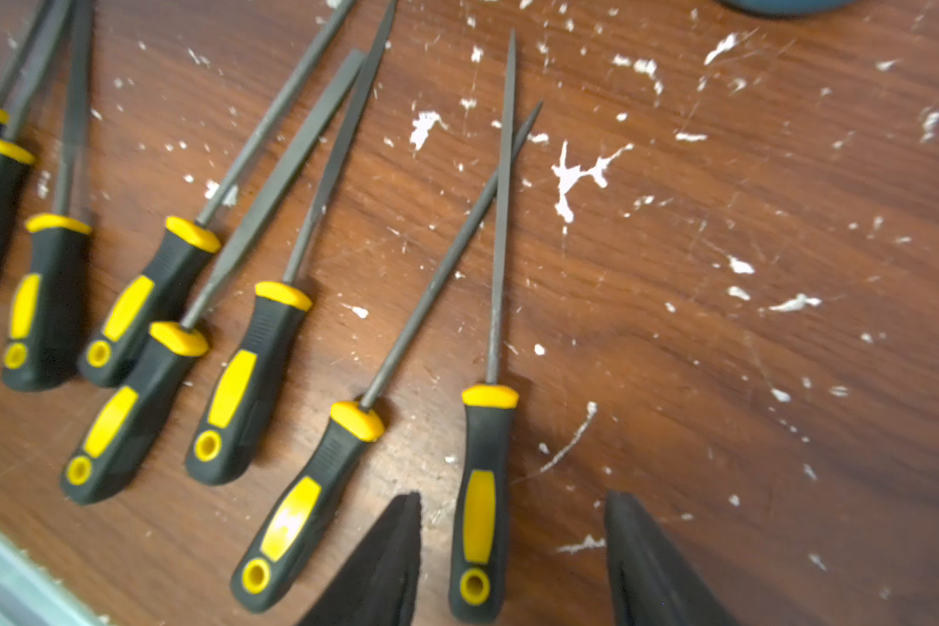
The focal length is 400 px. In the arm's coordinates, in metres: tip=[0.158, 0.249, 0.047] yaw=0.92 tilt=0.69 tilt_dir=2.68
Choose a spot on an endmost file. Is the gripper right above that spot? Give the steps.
Endmost file: pixel (480, 507)
Where the gripper would land: (520, 487)
Error right in the image ≈ -0.011 m
Error up in the image ≈ -0.002 m
Image right, in the arm's axes = (cos(yaw), sin(yaw)) = (cos(0.92), sin(0.92)) = (0.606, 0.796)
Image up, in the arm's axes = (-sin(yaw), cos(yaw)) = (-0.796, 0.606)
Move = error right · image right + error up · image up = -0.011 · (0.606, 0.796) + (-0.002) · (-0.796, 0.606) = (-0.005, -0.010) m
Goal = tip + move = (0.158, 0.249) + (-0.005, -0.010) = (0.153, 0.239) m
Length of the move = √((-0.005)² + (-0.010)²) = 0.011 m
Lined up (within 0.02 m)? 0.011 < 0.02, so yes
